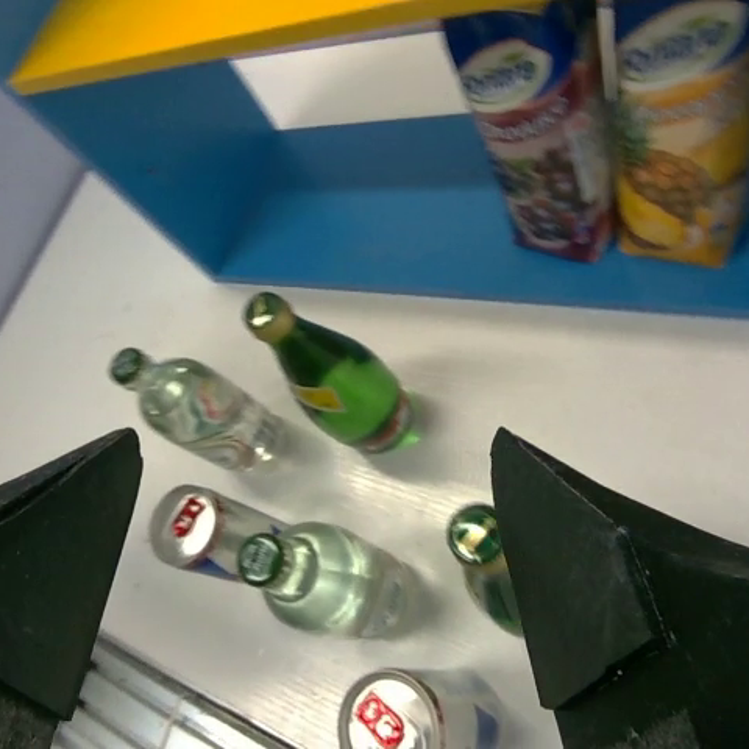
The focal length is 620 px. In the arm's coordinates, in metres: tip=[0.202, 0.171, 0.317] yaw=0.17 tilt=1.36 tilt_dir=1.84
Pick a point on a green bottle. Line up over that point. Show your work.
Green bottle: at (344, 386)
Spot straight below the gripper: (460, 542)
Gap right in the image ≈ -0.089 m
Gap up in the image ≈ 0.122 m
Image right, in the arm's axes = (cos(yaw), sin(yaw)) = (cos(0.17), sin(0.17)) = (0.986, 0.169)
Image up, in the arm's axes = (-sin(yaw), cos(yaw)) = (-0.169, 0.986)
Move = gap right · image right + gap up · image up = -0.089 · (0.986, 0.169) + 0.122 · (-0.169, 0.986) = (-0.108, 0.105) m
Goal = tip + move = (0.202, 0.171) + (-0.108, 0.105) = (0.094, 0.276) m
Length of the move = √((-0.108)² + 0.105²) = 0.151 m
Lined up before the move (within 0.02 m)? 0.151 ≥ 0.02, so no
